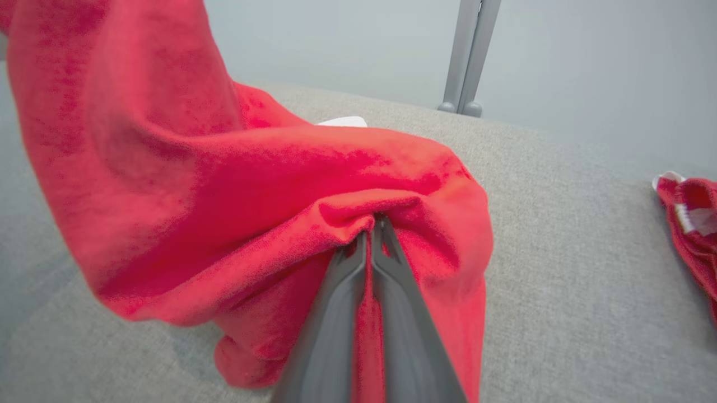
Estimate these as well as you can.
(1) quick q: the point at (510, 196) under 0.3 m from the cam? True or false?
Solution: True
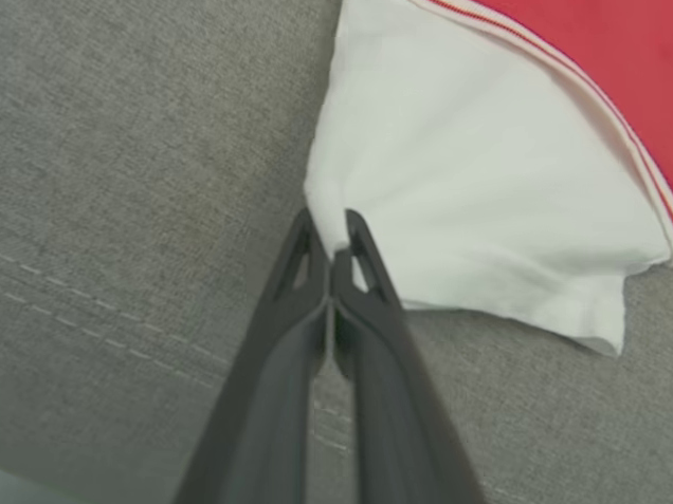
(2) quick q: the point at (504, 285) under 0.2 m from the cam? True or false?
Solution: True
